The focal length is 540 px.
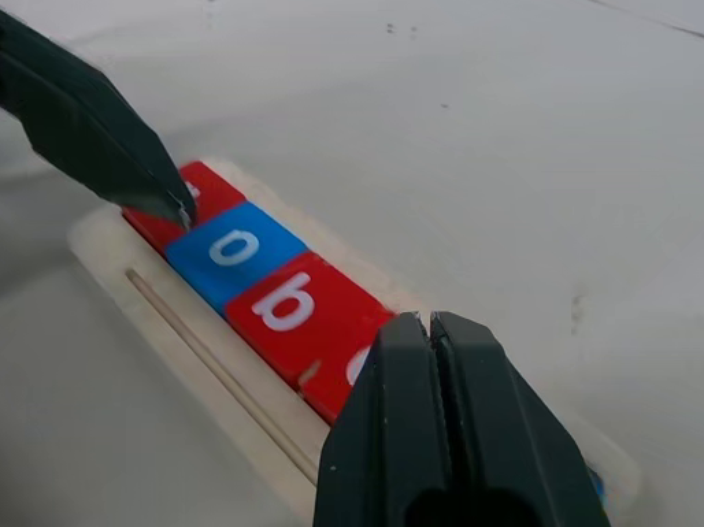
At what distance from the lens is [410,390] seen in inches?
2.70

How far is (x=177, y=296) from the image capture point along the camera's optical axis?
15.4 centimetres

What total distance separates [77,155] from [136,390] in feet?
0.20

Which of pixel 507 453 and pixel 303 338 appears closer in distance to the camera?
pixel 507 453

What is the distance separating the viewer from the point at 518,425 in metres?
0.06

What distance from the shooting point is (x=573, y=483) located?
0.06 meters

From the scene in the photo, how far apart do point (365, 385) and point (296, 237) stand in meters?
0.09

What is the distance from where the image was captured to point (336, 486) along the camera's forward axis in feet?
0.20

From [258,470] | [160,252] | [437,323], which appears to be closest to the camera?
[437,323]

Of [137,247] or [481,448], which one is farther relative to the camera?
[137,247]

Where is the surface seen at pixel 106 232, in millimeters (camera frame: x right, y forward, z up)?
(-78, 175, 10)

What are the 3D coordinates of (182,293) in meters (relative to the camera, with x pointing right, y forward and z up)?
(-0.047, 0.154, -0.008)

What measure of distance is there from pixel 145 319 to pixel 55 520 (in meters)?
0.05

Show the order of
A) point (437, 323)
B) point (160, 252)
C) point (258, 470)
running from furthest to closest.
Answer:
point (160, 252) → point (258, 470) → point (437, 323)

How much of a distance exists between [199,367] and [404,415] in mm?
87

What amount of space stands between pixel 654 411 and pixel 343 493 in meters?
0.10

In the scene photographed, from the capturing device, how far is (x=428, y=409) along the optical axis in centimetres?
6.6

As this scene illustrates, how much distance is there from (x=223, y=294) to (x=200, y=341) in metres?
0.01

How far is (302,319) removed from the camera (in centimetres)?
13.8

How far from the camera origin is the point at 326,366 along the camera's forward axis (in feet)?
0.42

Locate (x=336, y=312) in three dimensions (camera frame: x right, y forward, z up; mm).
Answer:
(-4, 139, -12)

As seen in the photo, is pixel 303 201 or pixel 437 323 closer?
pixel 437 323

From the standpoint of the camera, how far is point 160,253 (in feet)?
0.53
